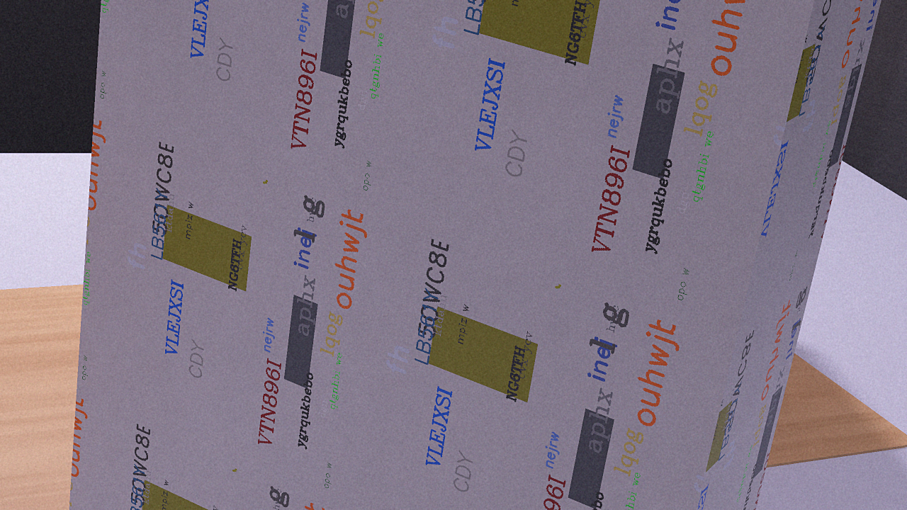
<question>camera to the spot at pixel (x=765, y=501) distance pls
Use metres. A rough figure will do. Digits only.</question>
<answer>0.63</answer>
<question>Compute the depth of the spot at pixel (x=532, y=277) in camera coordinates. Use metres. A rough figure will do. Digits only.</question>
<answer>0.39</answer>
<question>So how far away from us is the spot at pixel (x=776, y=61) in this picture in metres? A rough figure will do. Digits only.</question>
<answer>0.34</answer>
